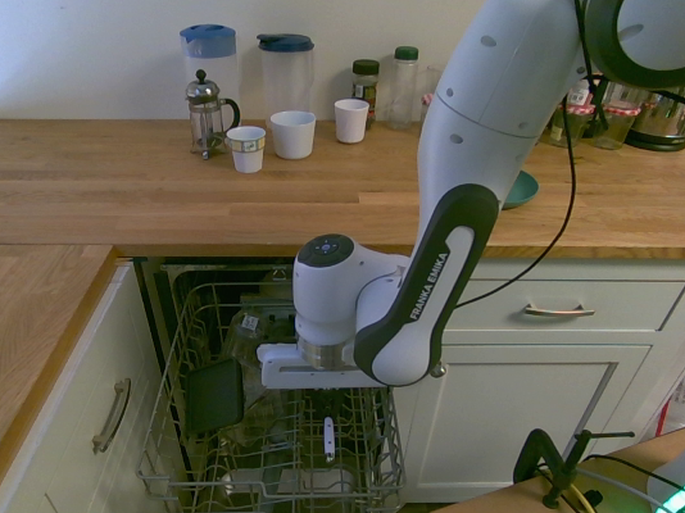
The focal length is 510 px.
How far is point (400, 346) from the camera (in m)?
0.56
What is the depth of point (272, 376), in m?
0.76
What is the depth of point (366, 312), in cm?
61.0
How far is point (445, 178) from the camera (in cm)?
49.4
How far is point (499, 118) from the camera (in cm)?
46.6
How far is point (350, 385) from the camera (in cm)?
76.5
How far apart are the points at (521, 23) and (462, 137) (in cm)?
10.1
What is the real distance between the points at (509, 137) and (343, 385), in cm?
42.4
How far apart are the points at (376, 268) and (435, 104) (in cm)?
20.4
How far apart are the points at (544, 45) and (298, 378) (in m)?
0.51
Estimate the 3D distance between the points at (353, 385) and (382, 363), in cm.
19.7
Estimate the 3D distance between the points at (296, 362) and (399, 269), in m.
0.21
